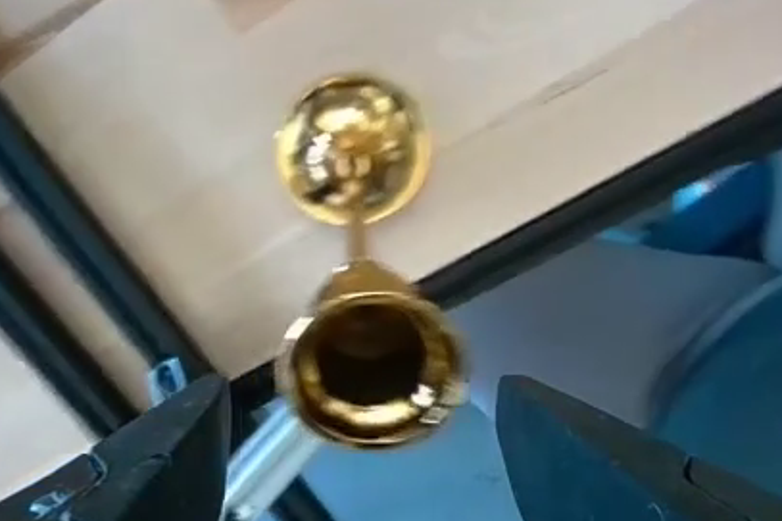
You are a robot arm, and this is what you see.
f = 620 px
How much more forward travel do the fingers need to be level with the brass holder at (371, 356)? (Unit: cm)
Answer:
Something like 1.4 cm.
